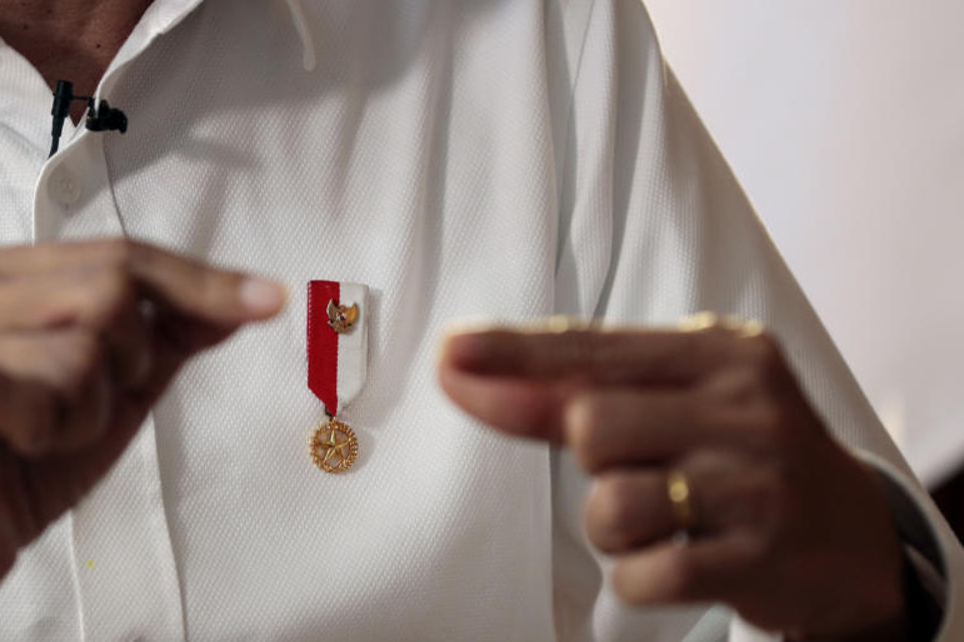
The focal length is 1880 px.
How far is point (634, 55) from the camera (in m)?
0.529
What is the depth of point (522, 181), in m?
0.513
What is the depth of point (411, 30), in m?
0.524
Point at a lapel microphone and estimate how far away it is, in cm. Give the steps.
Pixel: (91, 114)
Opposite edges: (53, 109), (126, 121)
Size in pixels = √((126 − 53)² + (121 − 109)²) = 74 px
Physical size ≈ 1.9 cm
Depth = focal length × physical size / size in pixels = 1880 × 1.9 / 74 = 48.3 cm
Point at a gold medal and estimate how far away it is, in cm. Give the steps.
Pixel: (336, 365)
Opposite edges: (334, 472), (336, 282)
Size in pixels = √((336 − 334)² + (472 − 282)²) = 190 px
Physical size ≈ 5.0 cm
Depth = focal length × physical size / size in pixels = 1880 × 5.0 / 190 = 49.5 cm
